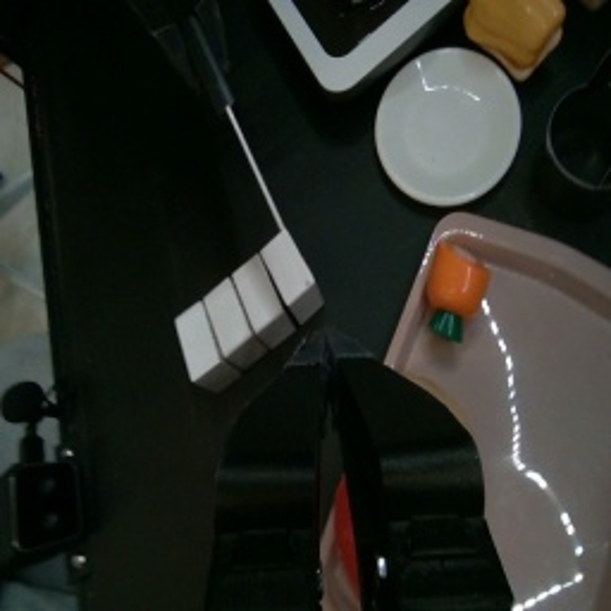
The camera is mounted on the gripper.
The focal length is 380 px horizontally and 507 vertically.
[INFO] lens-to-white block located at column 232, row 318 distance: 25.1 centimeters.
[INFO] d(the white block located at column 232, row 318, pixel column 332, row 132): 14.2 centimeters.
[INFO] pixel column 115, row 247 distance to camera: 32.8 centimeters.
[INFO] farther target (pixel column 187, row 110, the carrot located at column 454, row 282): Pixel column 187, row 110.
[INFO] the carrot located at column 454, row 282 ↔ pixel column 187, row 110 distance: 27.2 centimeters.
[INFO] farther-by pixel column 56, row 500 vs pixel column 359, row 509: 15.8 centimeters.
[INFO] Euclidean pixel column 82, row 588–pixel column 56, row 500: 4.9 centimeters.
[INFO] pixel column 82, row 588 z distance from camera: 25.3 centimeters.
